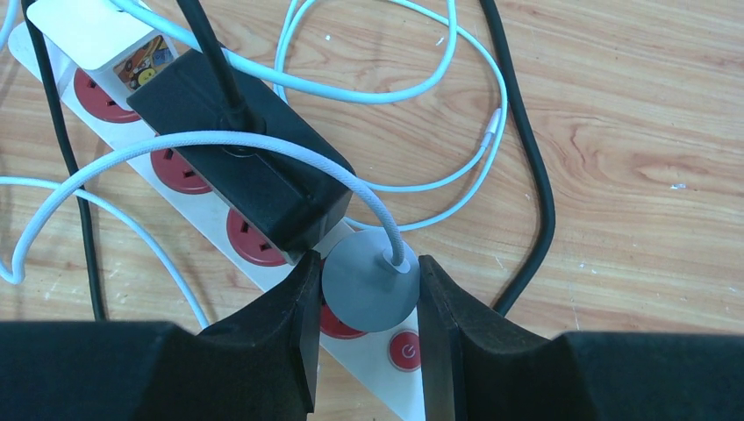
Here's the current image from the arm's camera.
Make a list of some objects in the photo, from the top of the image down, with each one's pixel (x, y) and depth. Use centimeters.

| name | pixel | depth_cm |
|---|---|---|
| black cable | [239, 117] | 9.9 |
| black power adapter | [292, 203] | 10.7 |
| black cable | [547, 219] | 18.7 |
| light blue cable | [157, 249] | 16.7 |
| light blue cable | [393, 258] | 12.4 |
| white power strip | [368, 357] | 16.3 |

